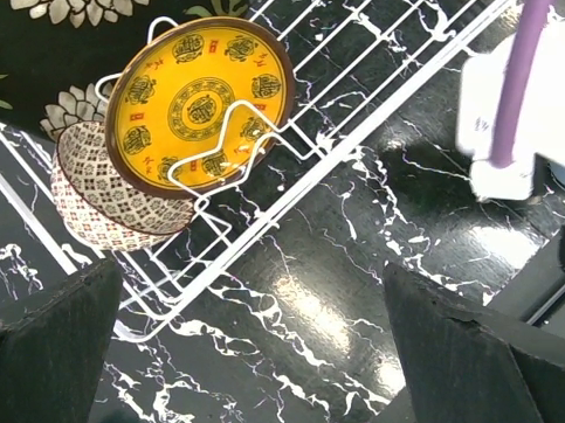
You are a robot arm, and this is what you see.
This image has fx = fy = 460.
1. Along the direction of approach, how far does the dish rack at pixel [162, 285] lie ahead of the tips (inches)? Return JSON.
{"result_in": 5.7}
2. How big is the gap between the gripper tips and the dark floral plate at pixel [38, 11] (inches)? Return JSON.
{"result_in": 10.0}
3. Based on this wrist cam shot, is the dish rack at pixel [162, 285] left of where the TCP is now? Return JSON.
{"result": true}
